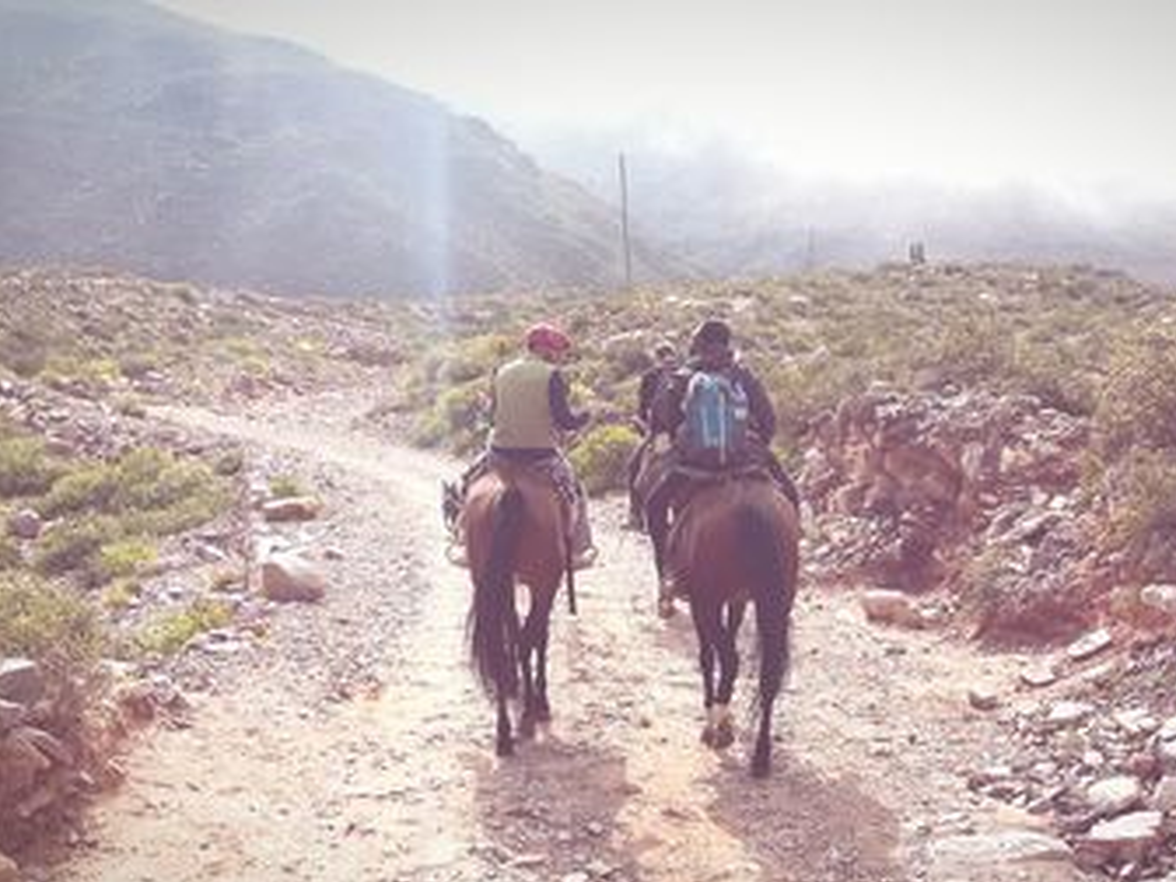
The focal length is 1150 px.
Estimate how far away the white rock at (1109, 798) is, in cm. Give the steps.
Endpoints: (1084, 801), (1142, 787)
Actual span ≈ 34.6 cm
Span in the image = √((1142 - 1084)² + (801 - 787)²) = 60 px
Depth = focal length × actual span / span in the image = 1150 × 34.6 / 60 = 663.2 cm
